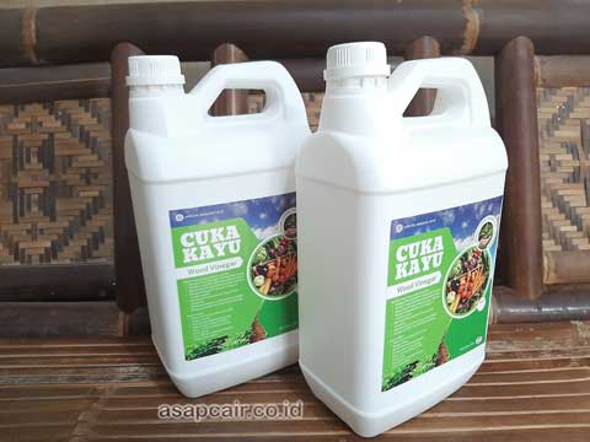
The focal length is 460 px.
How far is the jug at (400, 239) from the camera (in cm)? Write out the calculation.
Endpoints: (415, 58), (370, 437)
Physical size ~ 34.4 cm
Size in the image = sqrt((415 - 370)**2 + (437 - 58)**2) = 382 px
Depth = focal length * physical size / size in the image = 460 * 34.4 / 382 = 41.4 cm
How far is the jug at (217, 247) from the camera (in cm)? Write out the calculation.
Endpoints: (219, 64), (208, 392)
Physical size ~ 33.3 cm
Size in the image = sqrt((219 - 208)**2 + (392 - 64)**2) = 328 px
Depth = focal length * physical size / size in the image = 460 * 33.3 / 328 = 46.7 cm
